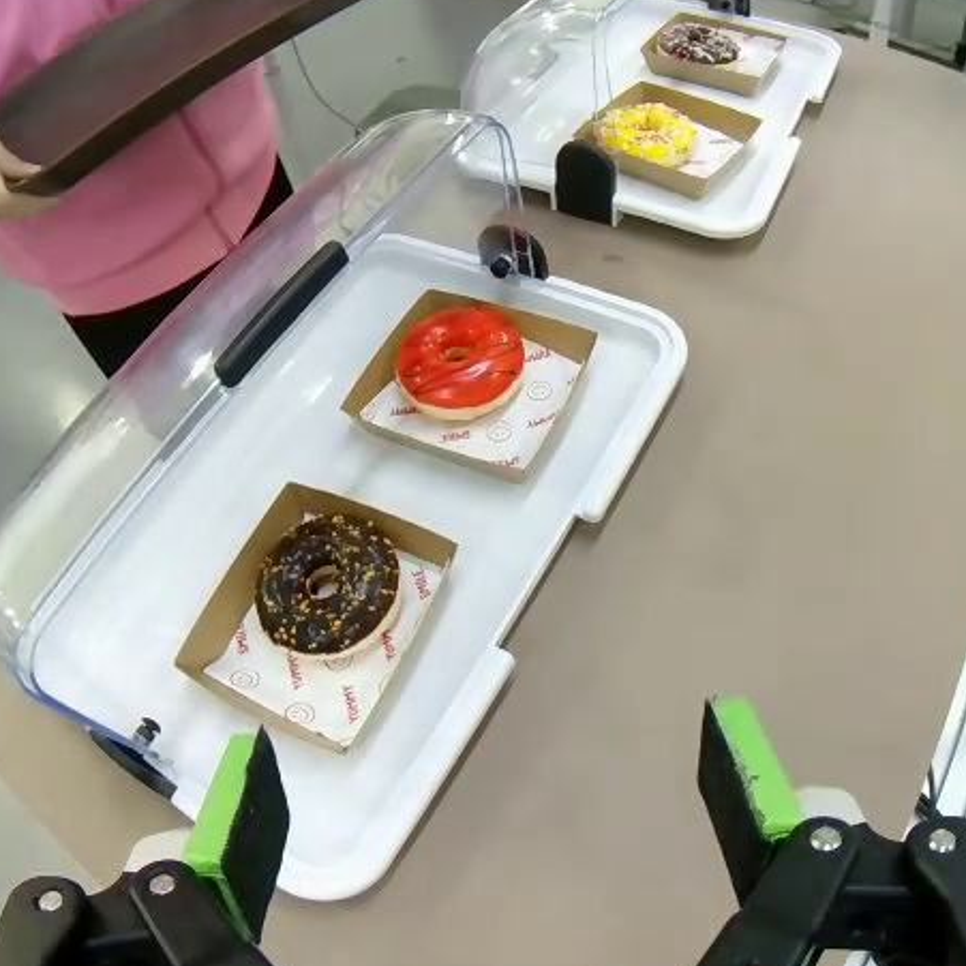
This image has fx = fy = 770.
Which object, the red-glazed donut at 461,356 or the dark donut at 337,549, has more distance to the camera? Reply in plain English.
The red-glazed donut lies farther out.

Before I pick it up, is the dark donut at 337,549 wider than 20 centimetres?
no

What's the actual width across the red-glazed donut at 461,356? Reply in plain English.
Best guess: 8.9 centimetres.

